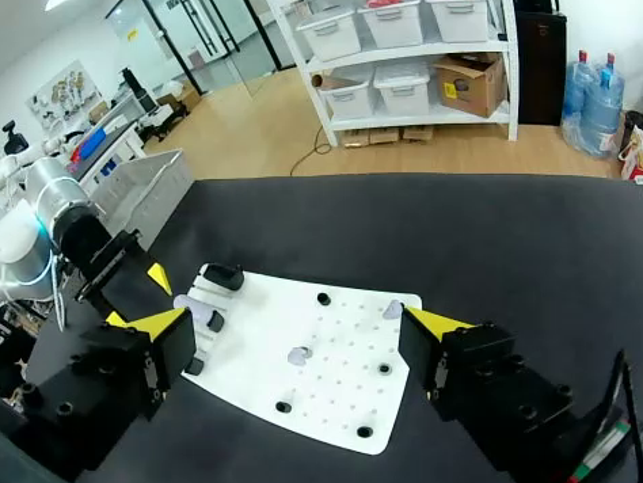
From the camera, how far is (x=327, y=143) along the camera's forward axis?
1828 mm

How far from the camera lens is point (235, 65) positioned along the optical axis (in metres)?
3.073

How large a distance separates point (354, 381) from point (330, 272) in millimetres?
131

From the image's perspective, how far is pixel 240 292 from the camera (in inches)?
13.55

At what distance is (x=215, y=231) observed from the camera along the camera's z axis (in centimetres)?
44.5

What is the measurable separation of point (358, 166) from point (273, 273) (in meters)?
1.352

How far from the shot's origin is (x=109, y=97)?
317.7cm

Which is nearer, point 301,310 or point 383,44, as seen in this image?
point 301,310

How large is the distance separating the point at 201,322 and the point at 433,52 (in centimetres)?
141.2

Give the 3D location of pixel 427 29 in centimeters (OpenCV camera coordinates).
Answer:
(56.5, -105.6, 108.8)

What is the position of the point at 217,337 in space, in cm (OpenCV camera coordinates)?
(-12.1, 11.6, 31.3)

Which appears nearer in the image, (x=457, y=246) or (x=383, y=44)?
(x=457, y=246)

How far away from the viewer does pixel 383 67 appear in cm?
141.5

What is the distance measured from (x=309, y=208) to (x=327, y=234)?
0.059 meters

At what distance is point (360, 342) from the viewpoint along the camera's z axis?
0.262m

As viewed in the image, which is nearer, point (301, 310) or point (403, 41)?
point (301, 310)

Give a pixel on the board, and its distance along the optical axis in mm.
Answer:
(323, 364), 259 mm

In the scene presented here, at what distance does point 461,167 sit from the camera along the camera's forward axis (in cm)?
132.4
